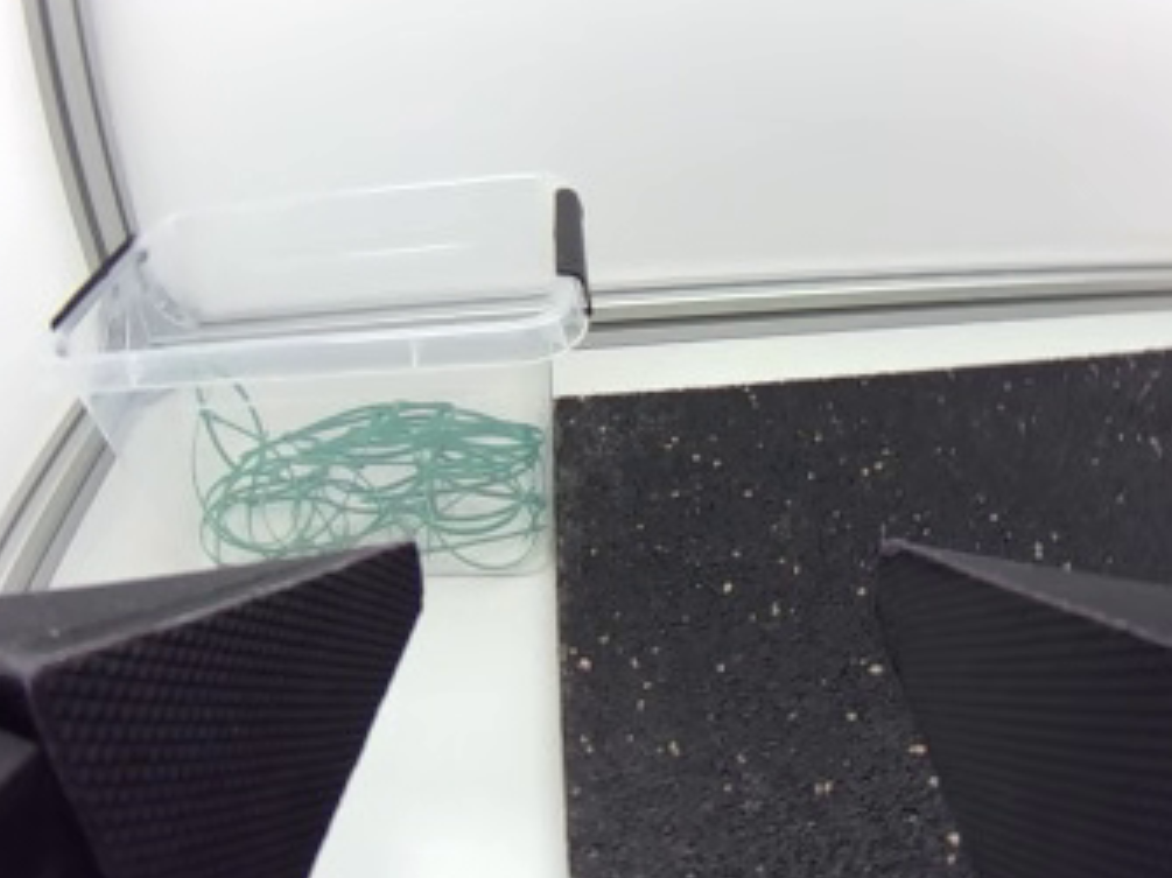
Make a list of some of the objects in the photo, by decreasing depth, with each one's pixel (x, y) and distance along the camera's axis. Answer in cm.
green string: [463, 484]; 38.7 cm
clear plastic container: [369, 365]; 32.3 cm

